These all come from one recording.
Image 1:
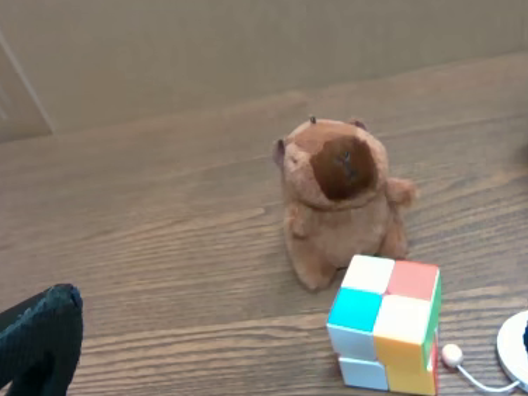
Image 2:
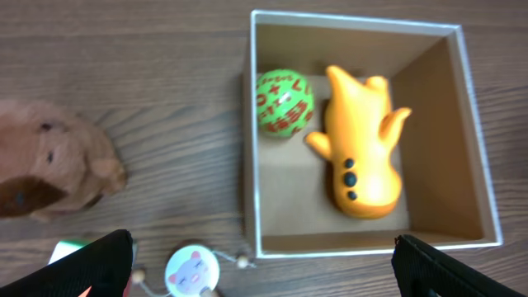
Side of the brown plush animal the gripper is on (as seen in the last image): right
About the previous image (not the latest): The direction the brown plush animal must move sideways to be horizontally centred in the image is left.
